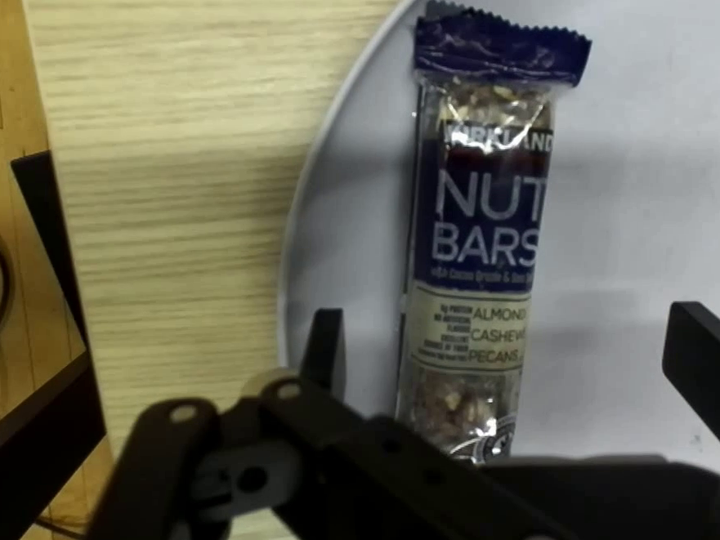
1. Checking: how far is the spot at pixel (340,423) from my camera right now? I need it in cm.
10.2 cm
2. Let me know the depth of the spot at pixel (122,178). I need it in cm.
17.6 cm
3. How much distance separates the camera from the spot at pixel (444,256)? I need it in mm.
163 mm
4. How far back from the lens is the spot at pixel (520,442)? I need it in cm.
19.5 cm
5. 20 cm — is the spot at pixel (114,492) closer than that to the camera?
yes
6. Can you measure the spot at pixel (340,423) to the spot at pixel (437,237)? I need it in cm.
7.5 cm
